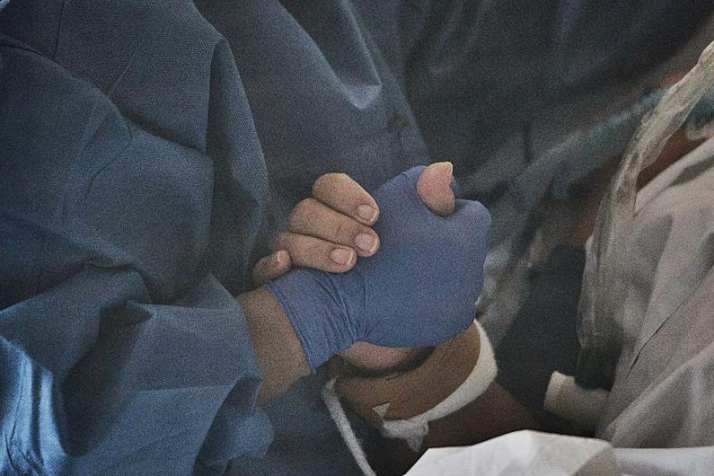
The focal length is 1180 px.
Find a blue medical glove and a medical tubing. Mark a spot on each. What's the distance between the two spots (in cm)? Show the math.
Blue medical glove: at (393, 279), depth ≈ 69.5 cm
Medical tubing: at (628, 172), depth ≈ 78.6 cm
Gap across the image ≈ 17.0 cm
Depth gap = 78.6 − 69.5 = 9.1 cm
Total distance = √(gap across the image² + depth gap²) = √(17.0² + 9.1²) = 19.3 cm
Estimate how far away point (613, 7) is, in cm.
78.0
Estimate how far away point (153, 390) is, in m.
0.61
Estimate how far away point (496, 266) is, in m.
0.74
